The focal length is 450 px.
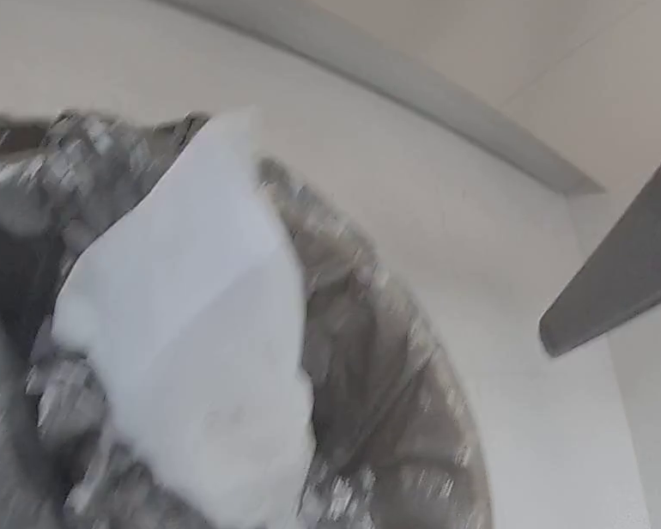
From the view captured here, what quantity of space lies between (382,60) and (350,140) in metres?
0.146

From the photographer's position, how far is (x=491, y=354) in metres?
0.603

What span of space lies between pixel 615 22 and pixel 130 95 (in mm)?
618

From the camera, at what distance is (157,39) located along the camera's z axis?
51.9 cm

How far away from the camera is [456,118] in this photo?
2.561 feet

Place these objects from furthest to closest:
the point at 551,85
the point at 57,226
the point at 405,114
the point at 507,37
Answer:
1. the point at 405,114
2. the point at 551,85
3. the point at 507,37
4. the point at 57,226

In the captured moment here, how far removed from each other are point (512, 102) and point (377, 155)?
24.8 centimetres

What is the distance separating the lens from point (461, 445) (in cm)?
17.1

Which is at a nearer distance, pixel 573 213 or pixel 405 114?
pixel 405 114

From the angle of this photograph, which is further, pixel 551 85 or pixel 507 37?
pixel 551 85

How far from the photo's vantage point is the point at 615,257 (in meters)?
0.097

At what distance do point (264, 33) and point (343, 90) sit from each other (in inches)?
5.55

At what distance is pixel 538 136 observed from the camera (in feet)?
2.455

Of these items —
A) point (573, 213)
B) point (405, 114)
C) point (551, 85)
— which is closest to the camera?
point (551, 85)

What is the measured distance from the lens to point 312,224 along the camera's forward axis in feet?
0.614

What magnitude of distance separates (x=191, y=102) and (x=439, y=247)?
378 mm

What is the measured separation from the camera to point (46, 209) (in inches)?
5.68

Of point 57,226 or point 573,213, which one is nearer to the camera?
point 57,226

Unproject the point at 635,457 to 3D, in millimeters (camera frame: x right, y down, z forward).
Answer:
(611, 381, 708)

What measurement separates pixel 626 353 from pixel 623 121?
1.534ft

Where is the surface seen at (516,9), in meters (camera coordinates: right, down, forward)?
(0.226, -0.344, 0.522)

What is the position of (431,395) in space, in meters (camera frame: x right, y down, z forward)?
(0.042, 0.056, 0.182)

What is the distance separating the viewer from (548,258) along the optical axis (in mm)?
820
